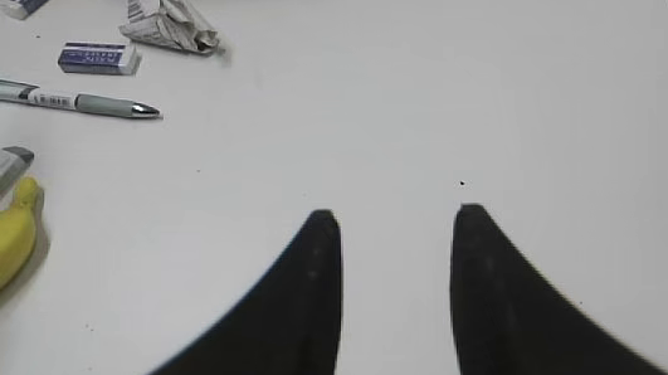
Could you tell me how far to the left or right the blue eraser is from the fingers (mm)? Use signs: + is right.
Answer:
-203
How far must the end effector move forward until its tips are level with the blue eraser (mm)?
Answer:
320
